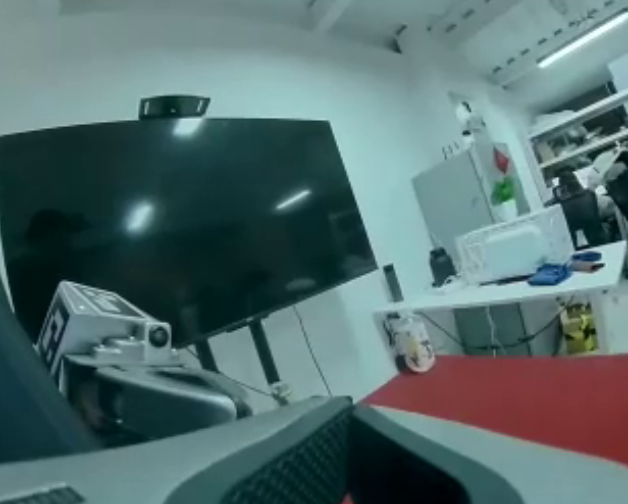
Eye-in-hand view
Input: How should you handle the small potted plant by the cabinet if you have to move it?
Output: Grip it gently by its pot and keep it upright so the leaves aren't crushed.
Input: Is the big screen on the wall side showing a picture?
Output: No, it's dark.
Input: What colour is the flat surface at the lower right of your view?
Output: It is red.
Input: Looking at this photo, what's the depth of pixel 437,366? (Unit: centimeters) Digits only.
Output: 78
